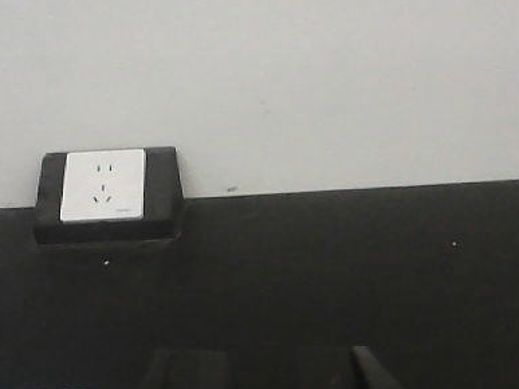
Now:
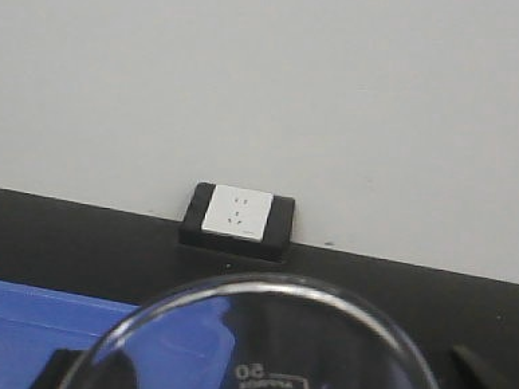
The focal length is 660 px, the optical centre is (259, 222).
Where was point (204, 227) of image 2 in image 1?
[64, 217]
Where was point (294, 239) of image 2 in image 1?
[187, 195]
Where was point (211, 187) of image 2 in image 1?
[61, 157]
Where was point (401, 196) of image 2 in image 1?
[305, 113]
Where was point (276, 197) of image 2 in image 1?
[150, 152]
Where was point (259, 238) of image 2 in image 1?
[139, 214]
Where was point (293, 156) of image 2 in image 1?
[156, 93]
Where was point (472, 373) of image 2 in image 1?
on the gripper
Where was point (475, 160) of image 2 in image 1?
[386, 47]
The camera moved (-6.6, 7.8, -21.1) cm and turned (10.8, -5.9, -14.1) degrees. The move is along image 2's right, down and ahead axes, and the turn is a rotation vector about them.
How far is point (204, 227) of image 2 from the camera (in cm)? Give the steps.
In image 1: (64, 217)
Lens distortion: small
Without the rotation = (64, 217) rotated by (-10.8, 5.9, 14.1) degrees = (126, 301)
Parallax in x = 126 - 204 = -78 px
Pixels from centre = 126 - 259 = -133 px
Depth = (focal length * move right - pixels from centre * move ahead) / parallax = (660 * (-6.6) - (-133) * (-21.1)) / (-78) = (-4356 - 2806.3) / (-78) = -7162.3 / (-78) = 91.8 cm
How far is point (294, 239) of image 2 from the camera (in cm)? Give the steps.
In image 1: (187, 195)
Lens distortion: small
Without the rotation = (187, 195) rotated by (-10.8, 5.9, 14.1) degrees = (248, 310)
Parallax in y = 310 - 239 = 71 px
Pixels from centre = 310 - 222 = 88 px
Depth = (focal length * move down - pixels from centre * move ahead) / parallax = (660 * 7.8 - 88 * (-21.1)) / 71 = (5148 - (-1856.8)) / 71 = 7004.8 / 71 = 98.7 cm
